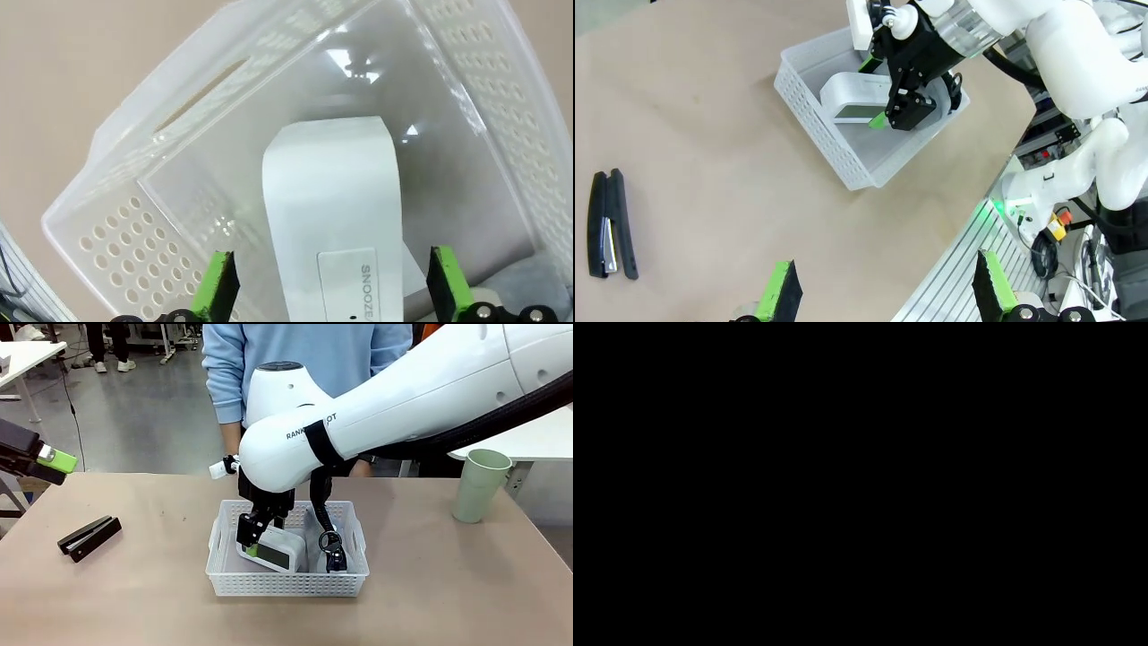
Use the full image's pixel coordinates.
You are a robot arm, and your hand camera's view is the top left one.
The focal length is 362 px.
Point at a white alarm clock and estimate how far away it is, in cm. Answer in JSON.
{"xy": [334, 229], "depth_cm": 12.3}
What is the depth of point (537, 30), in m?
0.16
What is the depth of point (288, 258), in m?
0.13
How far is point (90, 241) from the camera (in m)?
0.16
